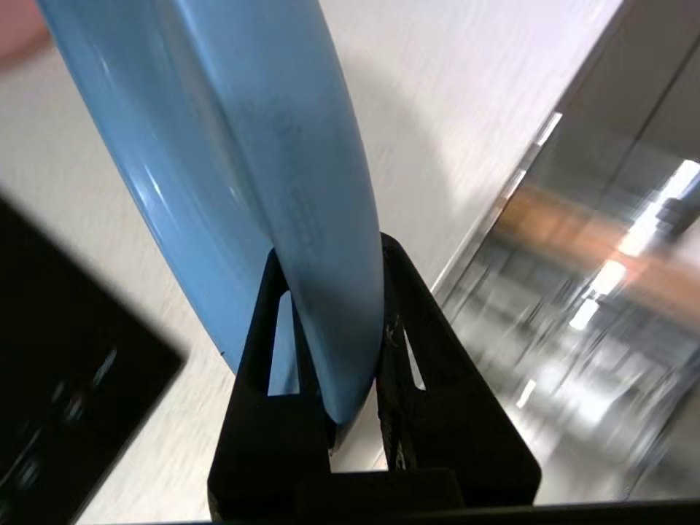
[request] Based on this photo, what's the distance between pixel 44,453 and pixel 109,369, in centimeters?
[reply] Approximately 6.3 cm.
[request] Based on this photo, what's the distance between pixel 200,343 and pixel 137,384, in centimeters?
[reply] Approximately 4.6 cm.
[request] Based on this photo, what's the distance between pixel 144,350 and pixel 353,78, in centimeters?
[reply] Approximately 21.5 cm.
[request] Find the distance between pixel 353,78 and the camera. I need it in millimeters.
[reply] Around 302 mm.
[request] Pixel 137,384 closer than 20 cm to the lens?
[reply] Nope
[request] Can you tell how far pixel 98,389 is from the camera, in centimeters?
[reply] About 27.8 cm.
